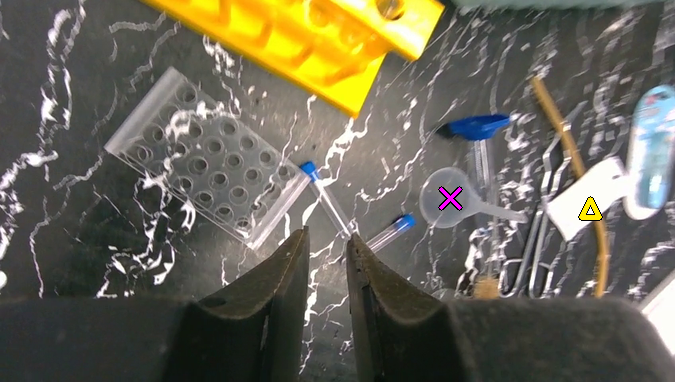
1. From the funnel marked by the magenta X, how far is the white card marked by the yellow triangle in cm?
~19.3 cm
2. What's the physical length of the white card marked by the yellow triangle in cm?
~10.2 cm
